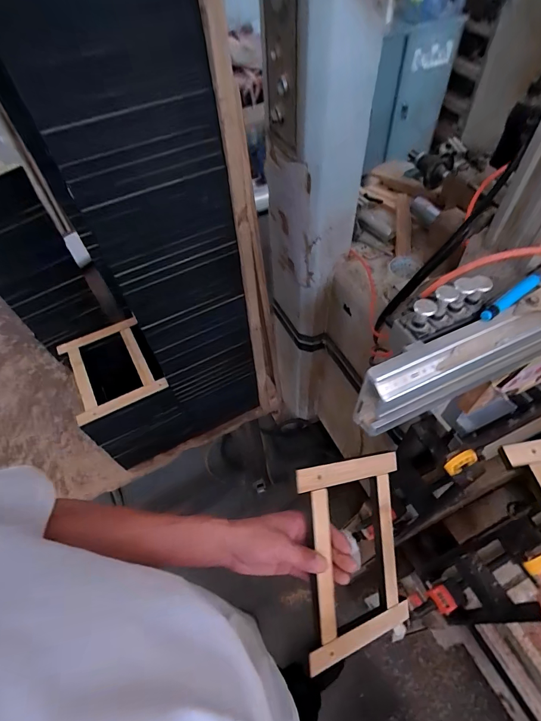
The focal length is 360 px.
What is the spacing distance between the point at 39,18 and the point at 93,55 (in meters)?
0.04

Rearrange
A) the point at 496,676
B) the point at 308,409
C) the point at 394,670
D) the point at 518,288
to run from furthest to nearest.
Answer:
1. the point at 308,409
2. the point at 394,670
3. the point at 496,676
4. the point at 518,288

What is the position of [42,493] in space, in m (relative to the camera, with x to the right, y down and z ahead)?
(-0.232, 0.138, 0.357)

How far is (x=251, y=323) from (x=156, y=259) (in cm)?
23.2

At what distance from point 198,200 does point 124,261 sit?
0.13 metres

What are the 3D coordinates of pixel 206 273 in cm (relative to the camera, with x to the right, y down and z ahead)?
(-9.9, -12.9, 58.7)

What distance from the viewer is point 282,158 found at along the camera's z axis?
88.2 centimetres

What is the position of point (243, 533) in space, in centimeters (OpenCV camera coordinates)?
(-3.1, 20.3, 39.6)

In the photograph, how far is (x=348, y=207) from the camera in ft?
3.01

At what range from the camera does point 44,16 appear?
0.31 m

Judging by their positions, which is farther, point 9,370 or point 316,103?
point 9,370

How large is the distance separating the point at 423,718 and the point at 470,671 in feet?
0.72

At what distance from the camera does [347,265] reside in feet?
3.27

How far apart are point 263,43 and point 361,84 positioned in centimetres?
19.3

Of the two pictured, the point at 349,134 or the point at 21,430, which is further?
the point at 21,430

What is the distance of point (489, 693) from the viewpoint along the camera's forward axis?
1035 millimetres

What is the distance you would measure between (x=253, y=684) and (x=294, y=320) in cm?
99.8

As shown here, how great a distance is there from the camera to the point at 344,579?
40.5 cm

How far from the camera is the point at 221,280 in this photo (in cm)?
61.1

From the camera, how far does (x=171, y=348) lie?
665mm

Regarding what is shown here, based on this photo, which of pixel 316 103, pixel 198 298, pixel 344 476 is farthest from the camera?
pixel 316 103

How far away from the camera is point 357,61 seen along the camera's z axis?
65.7 centimetres

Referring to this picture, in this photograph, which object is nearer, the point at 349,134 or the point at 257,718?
the point at 257,718
